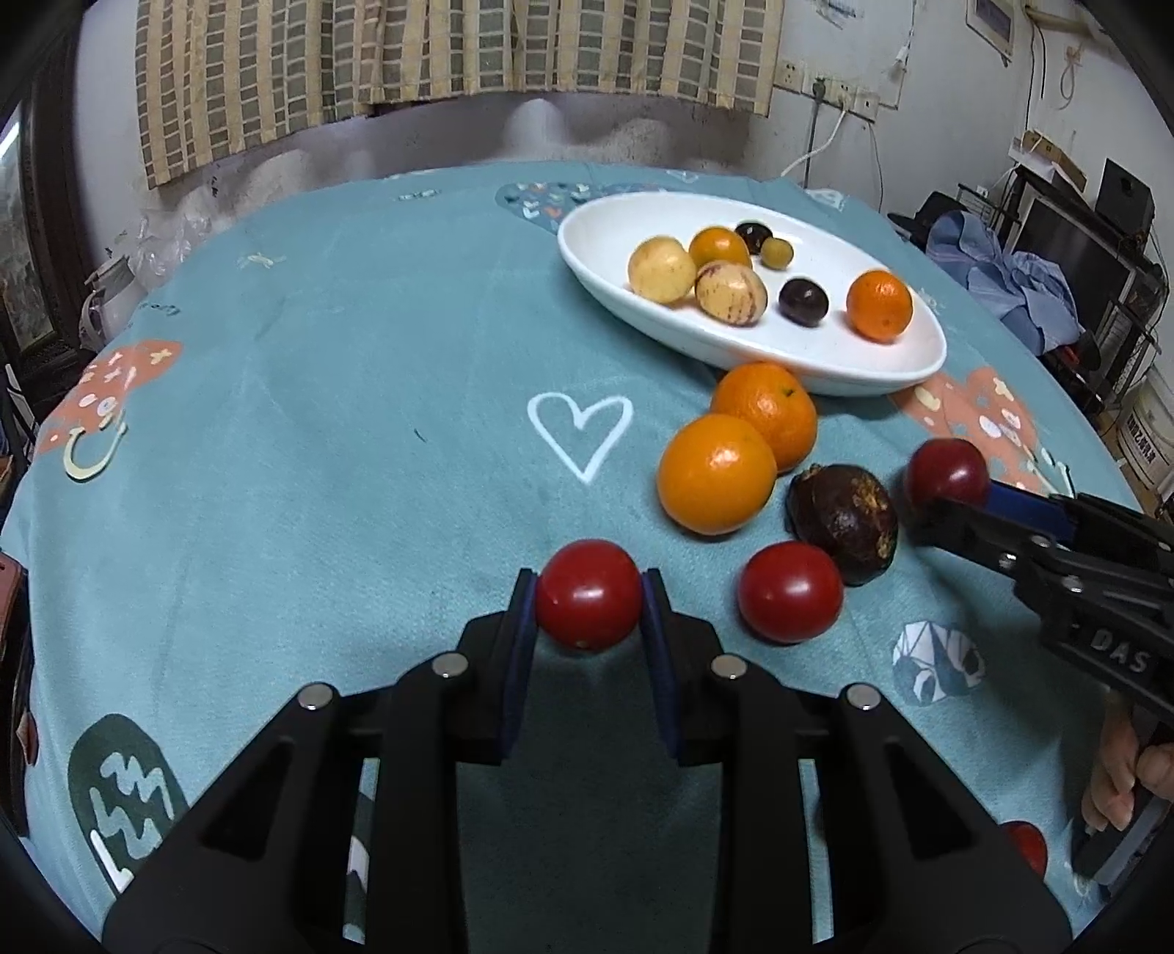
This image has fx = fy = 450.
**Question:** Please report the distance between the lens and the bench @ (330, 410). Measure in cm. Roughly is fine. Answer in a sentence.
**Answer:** The camera sees the bench at a depth of 18 cm.

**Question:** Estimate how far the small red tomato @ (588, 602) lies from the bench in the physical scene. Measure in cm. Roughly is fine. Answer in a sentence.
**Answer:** From the bench to the small red tomato it is 15 cm.

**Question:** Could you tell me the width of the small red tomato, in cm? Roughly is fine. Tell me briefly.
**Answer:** Edge to edge, the small red tomato spans 3 cm.

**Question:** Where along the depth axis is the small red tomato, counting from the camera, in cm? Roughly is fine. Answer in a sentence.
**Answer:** The photo places the small red tomato at a depth of 10 cm.

